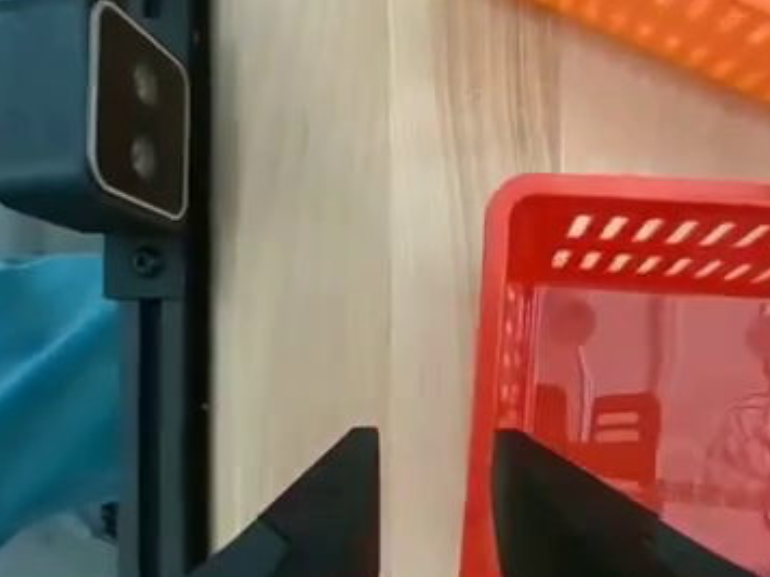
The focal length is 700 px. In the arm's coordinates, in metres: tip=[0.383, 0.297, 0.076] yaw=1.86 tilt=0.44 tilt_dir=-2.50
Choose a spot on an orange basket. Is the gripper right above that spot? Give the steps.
Orange basket: pixel (732, 5)
Spot straight below the gripper: (464, 422)
Gap right in the picture ≈ 0.056 m
Gap up in the picture ≈ 0.088 m
Picture right, in the arm's axes = (cos(yaw), sin(yaw)) = (cos(1.86), sin(1.86)) = (-0.285, 0.958)
Picture up, in the arm's axes = (-sin(yaw), cos(yaw)) = (-0.958, -0.285)
Move = gap right × picture right + gap up × picture up = 0.056 × (-0.285, 0.958) + 0.088 × (-0.958, -0.285) = (-0.100, 0.029) m
Goal = tip + move = (0.383, 0.297) + (-0.100, 0.029) = (0.283, 0.326) m
Length of the move = √((-0.100)² + 0.029²) = 0.104 m
Lined up (within 0.02 m)? 0.104 ≥ 0.02, so no
